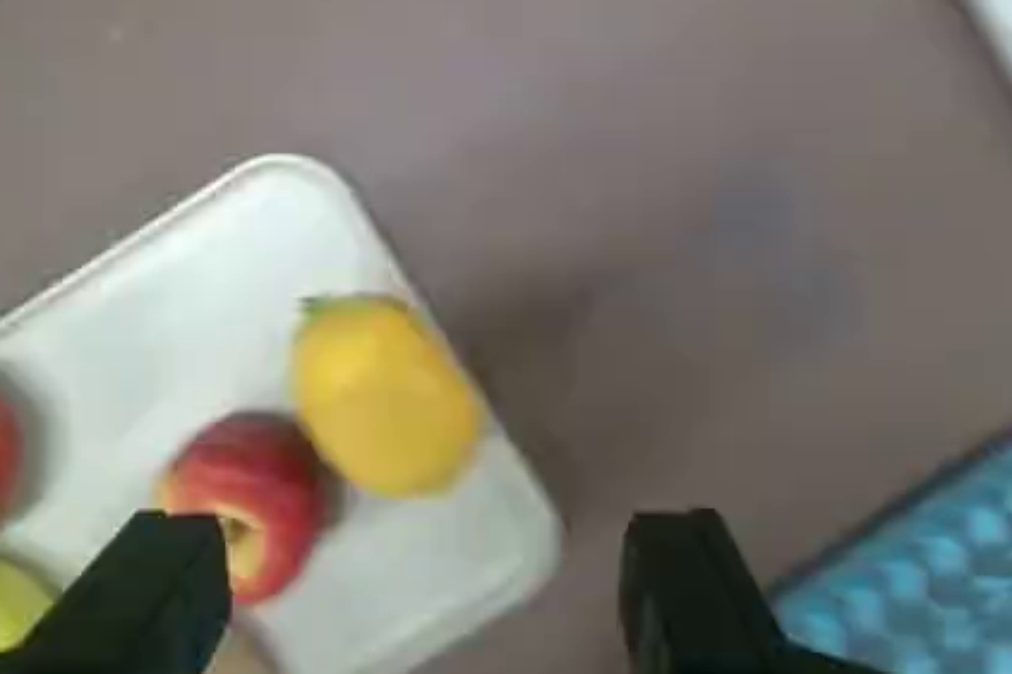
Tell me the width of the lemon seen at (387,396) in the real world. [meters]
0.068m
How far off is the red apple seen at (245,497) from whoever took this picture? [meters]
0.348m
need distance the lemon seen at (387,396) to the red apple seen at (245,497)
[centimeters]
6.6cm
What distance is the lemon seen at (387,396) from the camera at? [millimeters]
346mm
